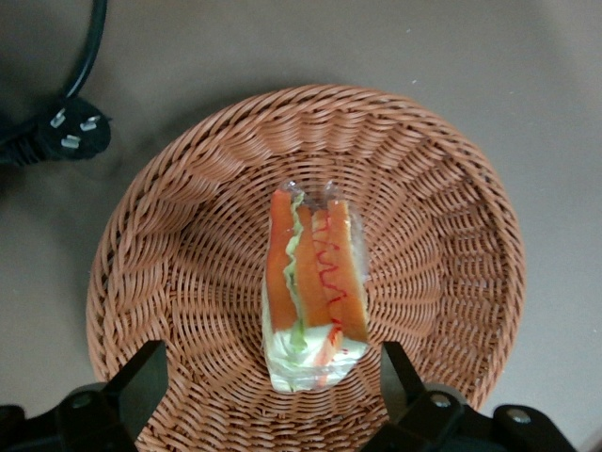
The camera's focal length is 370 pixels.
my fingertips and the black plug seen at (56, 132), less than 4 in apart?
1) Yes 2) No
2)
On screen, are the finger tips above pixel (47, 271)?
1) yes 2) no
2)
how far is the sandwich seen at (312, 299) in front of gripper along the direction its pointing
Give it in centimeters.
1.1 cm
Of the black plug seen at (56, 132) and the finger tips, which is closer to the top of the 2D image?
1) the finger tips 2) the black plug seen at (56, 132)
2)
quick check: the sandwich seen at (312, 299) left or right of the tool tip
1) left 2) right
2)
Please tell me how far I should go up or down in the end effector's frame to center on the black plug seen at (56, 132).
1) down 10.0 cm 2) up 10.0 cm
2)
